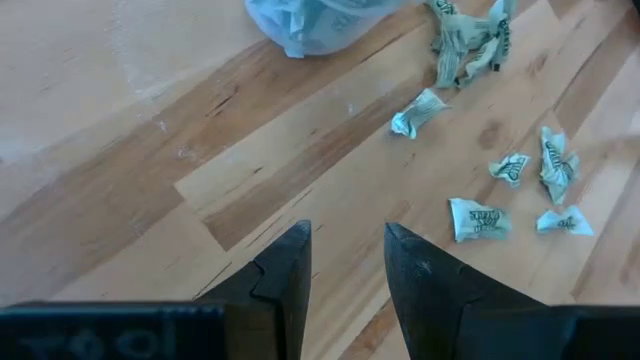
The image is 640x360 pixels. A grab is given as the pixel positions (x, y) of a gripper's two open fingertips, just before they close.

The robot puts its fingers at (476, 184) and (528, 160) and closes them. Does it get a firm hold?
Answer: Yes

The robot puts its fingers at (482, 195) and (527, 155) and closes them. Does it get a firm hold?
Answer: Yes

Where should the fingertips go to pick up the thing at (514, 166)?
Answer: [[488, 148], [509, 197]]

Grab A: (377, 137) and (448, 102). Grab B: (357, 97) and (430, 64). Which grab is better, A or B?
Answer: A

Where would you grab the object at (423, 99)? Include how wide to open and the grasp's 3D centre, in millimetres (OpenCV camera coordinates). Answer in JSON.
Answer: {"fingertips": [[375, 134], [447, 100]], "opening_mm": 79, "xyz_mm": [67, -49, 235]}

